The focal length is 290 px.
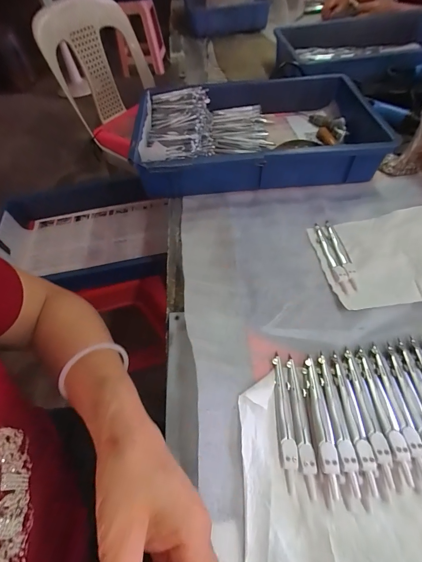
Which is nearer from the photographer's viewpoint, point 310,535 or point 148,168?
point 310,535

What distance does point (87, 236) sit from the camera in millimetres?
702

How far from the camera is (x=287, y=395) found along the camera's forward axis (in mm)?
305

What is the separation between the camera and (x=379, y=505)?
9.72 inches

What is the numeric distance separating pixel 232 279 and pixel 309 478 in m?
0.234

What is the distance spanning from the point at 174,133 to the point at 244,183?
156 mm

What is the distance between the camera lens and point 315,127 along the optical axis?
0.609 metres

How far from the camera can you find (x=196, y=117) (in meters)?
0.519

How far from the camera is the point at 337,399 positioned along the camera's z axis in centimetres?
29.3

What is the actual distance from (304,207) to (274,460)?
369 millimetres

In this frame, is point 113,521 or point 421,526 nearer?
point 113,521

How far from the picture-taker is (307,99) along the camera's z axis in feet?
2.064

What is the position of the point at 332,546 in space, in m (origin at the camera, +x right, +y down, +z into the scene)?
(0.097, 0.214, 0.229)

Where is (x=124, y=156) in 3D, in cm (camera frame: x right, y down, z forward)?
(-32.8, -47.0, 107.8)

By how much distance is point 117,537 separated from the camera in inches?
6.13

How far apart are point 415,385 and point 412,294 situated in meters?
0.122

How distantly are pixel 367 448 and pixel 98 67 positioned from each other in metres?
1.445

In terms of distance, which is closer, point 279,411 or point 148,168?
point 279,411

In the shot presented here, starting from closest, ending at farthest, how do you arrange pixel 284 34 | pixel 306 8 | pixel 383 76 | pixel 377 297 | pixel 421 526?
pixel 421 526
pixel 377 297
pixel 383 76
pixel 284 34
pixel 306 8

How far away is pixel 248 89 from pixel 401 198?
38.1cm

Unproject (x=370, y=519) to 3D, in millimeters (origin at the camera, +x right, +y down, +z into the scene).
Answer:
(134, 200, 240)

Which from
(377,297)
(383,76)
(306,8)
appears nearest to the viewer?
(377,297)

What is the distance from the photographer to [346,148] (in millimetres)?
440
